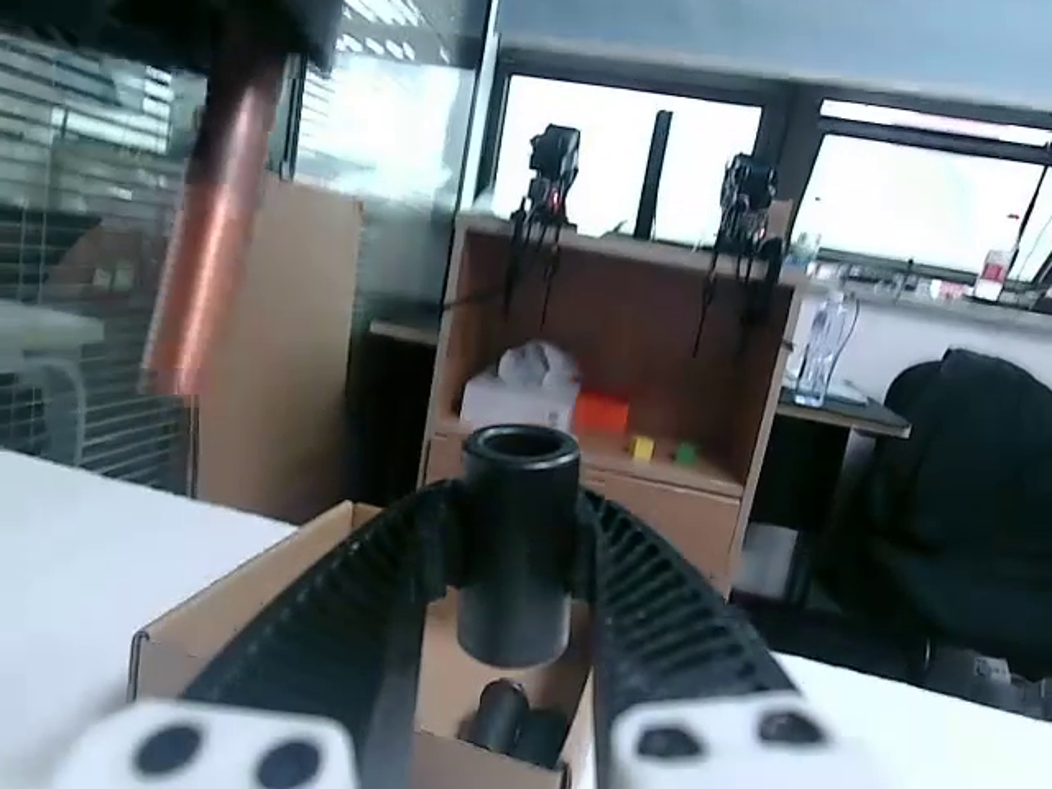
**How long is it, the black sleeve? Roughly is fine.**
4 cm

